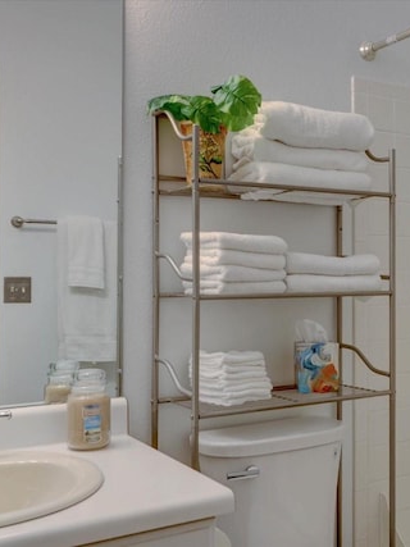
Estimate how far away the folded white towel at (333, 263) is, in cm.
180.9
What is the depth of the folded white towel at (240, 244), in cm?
165.3
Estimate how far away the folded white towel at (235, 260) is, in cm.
165.5
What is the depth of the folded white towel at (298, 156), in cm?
175.6
